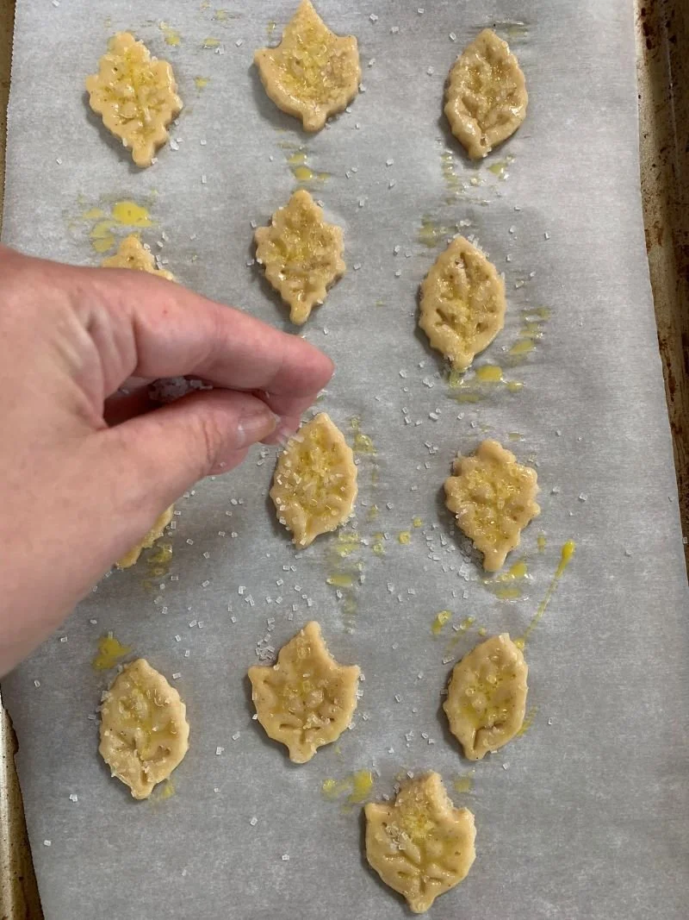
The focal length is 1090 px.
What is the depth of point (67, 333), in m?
0.328
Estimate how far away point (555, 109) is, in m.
0.453
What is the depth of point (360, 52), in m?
0.459
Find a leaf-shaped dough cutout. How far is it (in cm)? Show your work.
Location: (418, 841)
Edge pixels: (415, 778), (426, 910)
Span in the image = sqrt((426 - 415)^2 + (910 - 778)^2) = 132 px
Actual span ≈ 5.2 cm
Depth = focal length * actual span / span in the image = 1090 * 5.2 / 132 = 42.9 cm
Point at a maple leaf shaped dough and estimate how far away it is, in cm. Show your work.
Location: (305, 695)
Edge pixels: (300, 763), (308, 622)
Span in the image = sqrt((308 - 300)^2 + (763 - 622)^2) = 141 px
Actual span ≈ 5.6 cm
Depth = focal length * actual span / span in the image = 1090 * 5.6 / 141 = 43.3 cm
